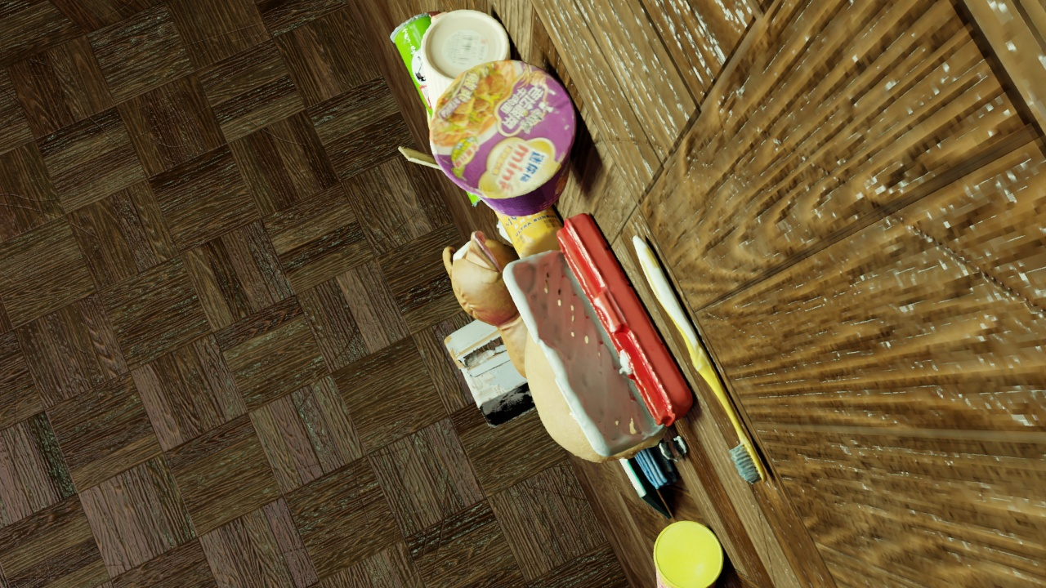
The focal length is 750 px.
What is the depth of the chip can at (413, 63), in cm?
93.6
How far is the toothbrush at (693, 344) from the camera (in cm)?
52.3
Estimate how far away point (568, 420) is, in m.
0.727
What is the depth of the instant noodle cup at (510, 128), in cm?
60.6
